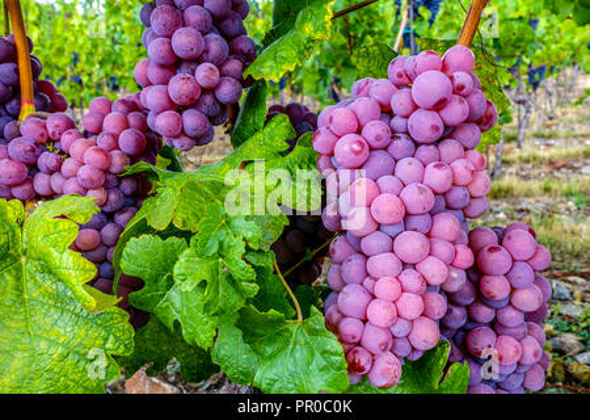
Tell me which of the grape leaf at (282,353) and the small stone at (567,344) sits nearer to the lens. the grape leaf
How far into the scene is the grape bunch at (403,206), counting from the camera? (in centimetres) ~33.2 cm
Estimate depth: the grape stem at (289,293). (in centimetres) ~37.4 cm
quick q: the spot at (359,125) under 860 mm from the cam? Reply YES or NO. YES
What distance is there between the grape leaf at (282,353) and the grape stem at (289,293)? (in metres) ~0.044 m
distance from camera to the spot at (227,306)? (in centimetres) ~33.1 cm
